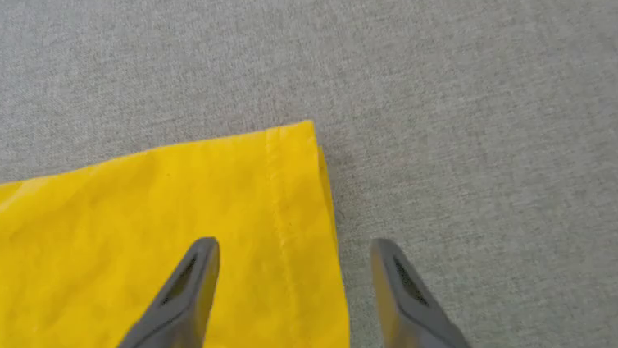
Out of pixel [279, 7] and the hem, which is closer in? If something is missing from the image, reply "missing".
The hem
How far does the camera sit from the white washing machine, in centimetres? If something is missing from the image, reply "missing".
missing
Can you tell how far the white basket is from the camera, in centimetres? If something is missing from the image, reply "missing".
missing
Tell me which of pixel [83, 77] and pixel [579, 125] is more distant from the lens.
Pixel [83, 77]
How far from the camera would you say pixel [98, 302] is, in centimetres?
12.8 cm
